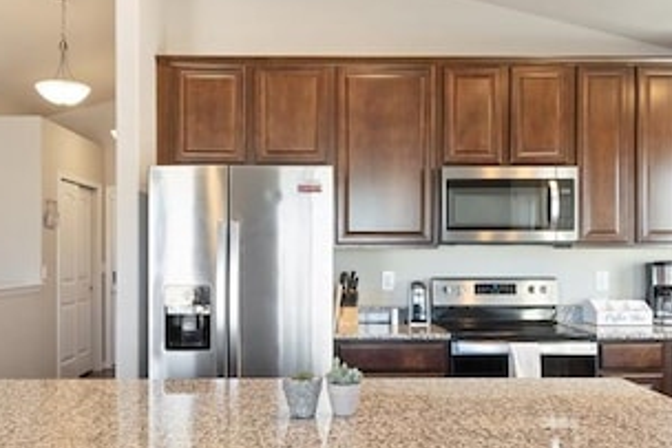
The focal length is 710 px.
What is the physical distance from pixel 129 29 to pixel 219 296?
4.53ft

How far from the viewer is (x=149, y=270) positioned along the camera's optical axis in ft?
10.8

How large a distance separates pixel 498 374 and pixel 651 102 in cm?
174

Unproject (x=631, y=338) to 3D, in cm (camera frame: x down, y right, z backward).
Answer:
(59, 149, -361)

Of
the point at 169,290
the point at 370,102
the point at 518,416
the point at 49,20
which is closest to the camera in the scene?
the point at 518,416

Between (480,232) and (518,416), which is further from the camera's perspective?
(480,232)

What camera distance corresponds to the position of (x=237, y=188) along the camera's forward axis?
3337 millimetres

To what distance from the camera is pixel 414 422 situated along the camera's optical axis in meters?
1.69

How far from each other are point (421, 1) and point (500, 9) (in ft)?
1.58

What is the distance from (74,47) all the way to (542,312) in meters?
4.75

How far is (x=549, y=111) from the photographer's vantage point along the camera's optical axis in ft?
13.0

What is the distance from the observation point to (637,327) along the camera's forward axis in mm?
3817

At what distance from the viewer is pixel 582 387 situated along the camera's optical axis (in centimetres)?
215

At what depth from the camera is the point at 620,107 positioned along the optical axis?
3976mm

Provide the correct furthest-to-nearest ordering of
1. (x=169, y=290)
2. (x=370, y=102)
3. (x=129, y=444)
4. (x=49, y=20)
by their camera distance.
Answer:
(x=49, y=20) > (x=370, y=102) > (x=169, y=290) > (x=129, y=444)

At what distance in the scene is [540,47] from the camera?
4335 mm

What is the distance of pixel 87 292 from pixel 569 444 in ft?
23.9

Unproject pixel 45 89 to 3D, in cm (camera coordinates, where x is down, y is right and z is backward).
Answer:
(-101, -220, -538)

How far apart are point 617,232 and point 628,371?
779mm

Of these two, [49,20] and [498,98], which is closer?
[498,98]

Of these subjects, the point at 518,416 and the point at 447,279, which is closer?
the point at 518,416

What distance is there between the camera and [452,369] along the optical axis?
11.8ft

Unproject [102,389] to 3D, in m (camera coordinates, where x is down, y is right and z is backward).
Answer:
(0.50, -0.70, -2.10)
